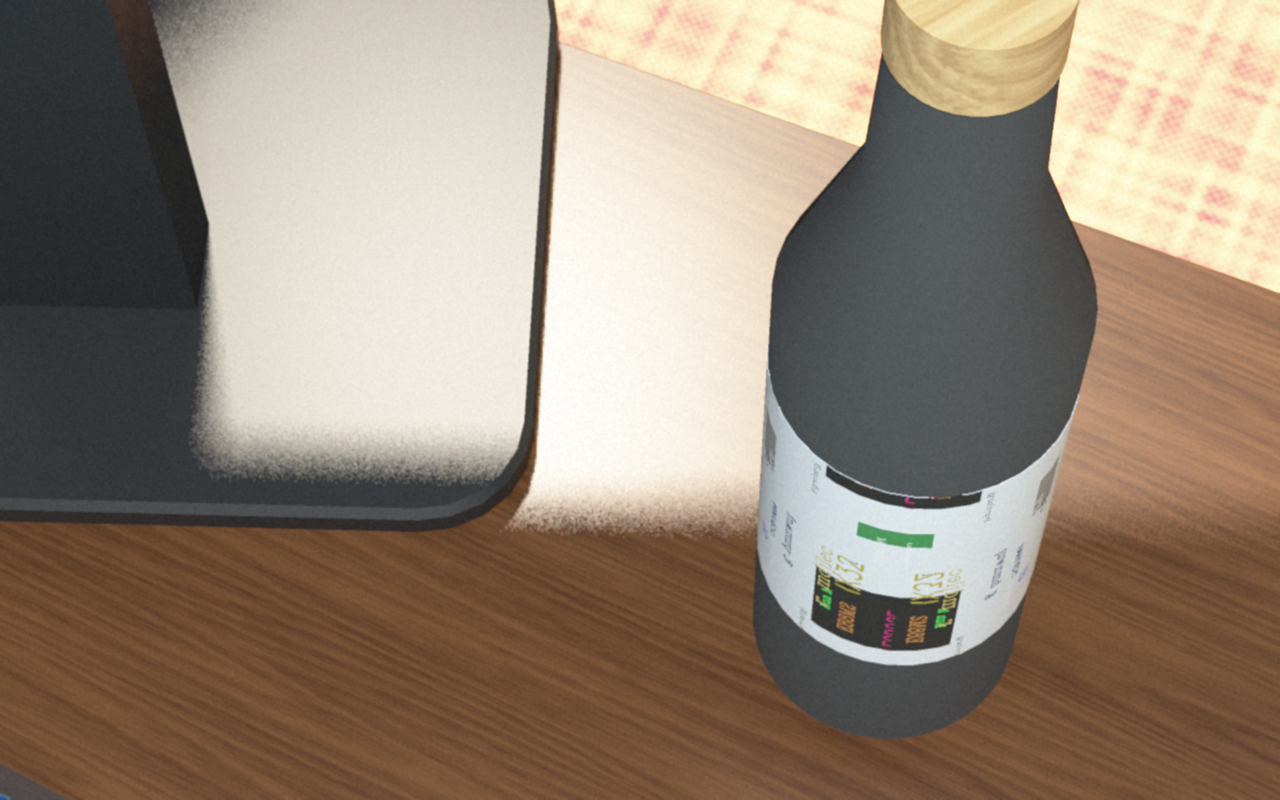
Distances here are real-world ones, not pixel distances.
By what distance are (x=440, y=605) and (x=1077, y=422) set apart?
0.517ft

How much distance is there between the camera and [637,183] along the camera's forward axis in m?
0.67

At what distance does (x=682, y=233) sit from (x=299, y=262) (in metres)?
0.10

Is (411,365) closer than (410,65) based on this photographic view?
Yes

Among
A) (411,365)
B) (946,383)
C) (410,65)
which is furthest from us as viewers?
(410,65)

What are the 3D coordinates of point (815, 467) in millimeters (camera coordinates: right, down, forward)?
(33, 13, 502)

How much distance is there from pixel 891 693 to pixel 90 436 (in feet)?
0.65

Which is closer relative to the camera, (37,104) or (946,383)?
(946,383)

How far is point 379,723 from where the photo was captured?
59.7 cm

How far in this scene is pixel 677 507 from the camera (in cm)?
62.4

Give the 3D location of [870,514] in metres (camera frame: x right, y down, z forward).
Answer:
(0.044, 0.022, 0.504)

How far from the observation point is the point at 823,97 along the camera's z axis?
682 mm

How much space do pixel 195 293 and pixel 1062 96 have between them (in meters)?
0.23

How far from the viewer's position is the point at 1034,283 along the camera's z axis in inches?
18.06

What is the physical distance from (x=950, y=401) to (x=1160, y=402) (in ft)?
0.59

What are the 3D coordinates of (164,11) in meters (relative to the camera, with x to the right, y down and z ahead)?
(-0.123, -0.100, 0.686)

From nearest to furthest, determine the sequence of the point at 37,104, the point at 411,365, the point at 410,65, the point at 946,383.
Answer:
the point at 946,383 < the point at 37,104 < the point at 411,365 < the point at 410,65

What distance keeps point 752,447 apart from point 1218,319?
0.392 ft

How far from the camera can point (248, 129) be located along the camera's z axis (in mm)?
667

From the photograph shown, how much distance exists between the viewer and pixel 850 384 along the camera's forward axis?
473mm

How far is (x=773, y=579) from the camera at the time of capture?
562mm

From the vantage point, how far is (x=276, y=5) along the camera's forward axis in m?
0.69

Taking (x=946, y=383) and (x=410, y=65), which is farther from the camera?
(x=410, y=65)
